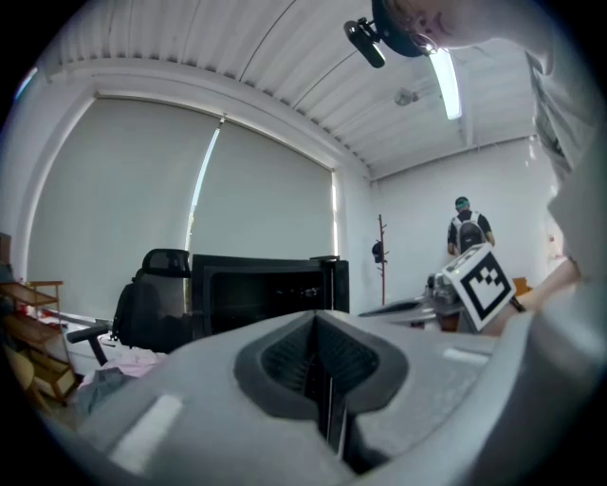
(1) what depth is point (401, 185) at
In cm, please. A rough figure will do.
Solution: approx. 230 centimetres
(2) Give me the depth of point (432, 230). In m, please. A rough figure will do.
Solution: approx. 1.90 metres
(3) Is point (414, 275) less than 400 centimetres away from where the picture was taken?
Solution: yes
